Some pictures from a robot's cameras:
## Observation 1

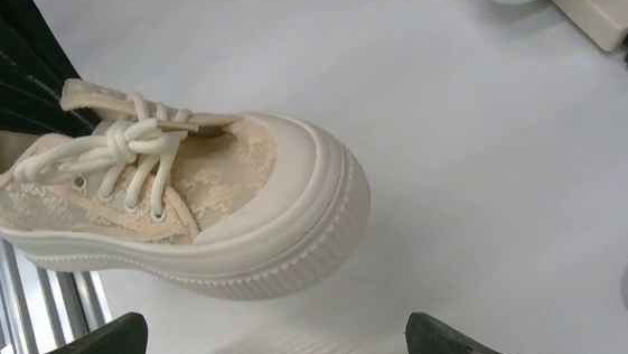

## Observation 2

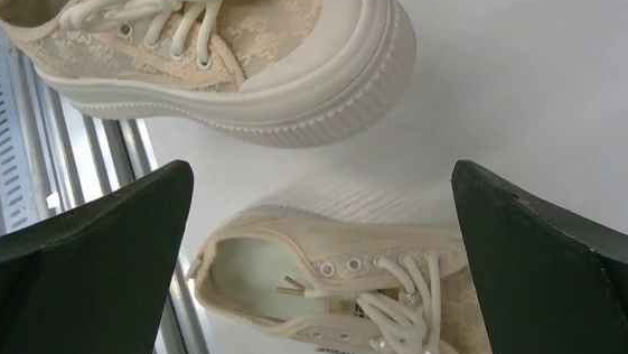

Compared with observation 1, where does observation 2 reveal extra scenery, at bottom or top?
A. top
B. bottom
B
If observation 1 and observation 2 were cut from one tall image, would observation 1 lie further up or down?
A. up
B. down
A
